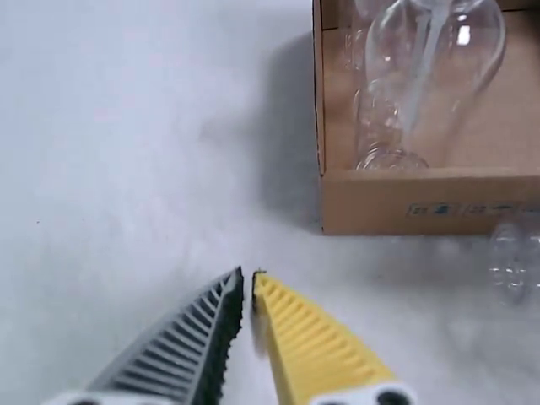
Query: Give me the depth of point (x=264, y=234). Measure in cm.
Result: 18
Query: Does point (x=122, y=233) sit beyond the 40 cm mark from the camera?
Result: no
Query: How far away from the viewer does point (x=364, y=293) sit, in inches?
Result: 6
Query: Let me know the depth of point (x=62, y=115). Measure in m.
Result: 0.24
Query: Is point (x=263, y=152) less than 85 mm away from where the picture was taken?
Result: no
